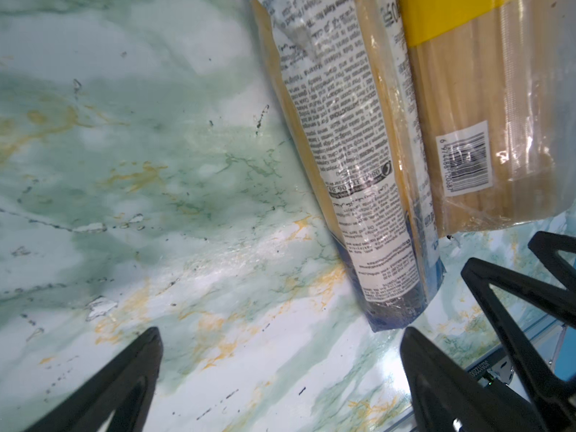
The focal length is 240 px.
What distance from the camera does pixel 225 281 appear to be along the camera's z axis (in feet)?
0.454

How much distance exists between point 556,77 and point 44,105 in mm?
218

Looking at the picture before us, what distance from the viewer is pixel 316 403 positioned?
0.674 feet

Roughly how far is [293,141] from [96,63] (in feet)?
0.297

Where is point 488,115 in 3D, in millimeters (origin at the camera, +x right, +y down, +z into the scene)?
(102, -48, 125)

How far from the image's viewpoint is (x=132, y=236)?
110 millimetres

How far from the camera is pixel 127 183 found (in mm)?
103

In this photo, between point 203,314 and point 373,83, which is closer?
point 373,83

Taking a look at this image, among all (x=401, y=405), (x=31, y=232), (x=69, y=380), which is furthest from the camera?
(x=401, y=405)

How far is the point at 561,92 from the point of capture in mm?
117

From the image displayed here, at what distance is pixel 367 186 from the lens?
0.407 feet

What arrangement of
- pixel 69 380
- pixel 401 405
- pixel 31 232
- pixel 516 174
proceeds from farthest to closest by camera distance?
pixel 401 405 > pixel 516 174 > pixel 69 380 > pixel 31 232

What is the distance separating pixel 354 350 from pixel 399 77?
0.190m

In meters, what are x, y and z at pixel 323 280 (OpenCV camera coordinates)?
(0.025, 0.041, 0.173)

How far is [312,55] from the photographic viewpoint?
0.306 feet

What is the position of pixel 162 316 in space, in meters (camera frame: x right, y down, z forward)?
(-0.064, 0.048, 0.127)

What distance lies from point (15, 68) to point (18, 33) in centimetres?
1.1

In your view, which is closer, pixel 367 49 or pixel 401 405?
pixel 367 49

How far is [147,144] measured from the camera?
102 millimetres

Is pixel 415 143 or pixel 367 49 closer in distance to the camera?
pixel 367 49

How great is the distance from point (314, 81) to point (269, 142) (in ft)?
0.128

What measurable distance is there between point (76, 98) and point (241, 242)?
0.091 m

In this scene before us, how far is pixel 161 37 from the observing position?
9.4 centimetres
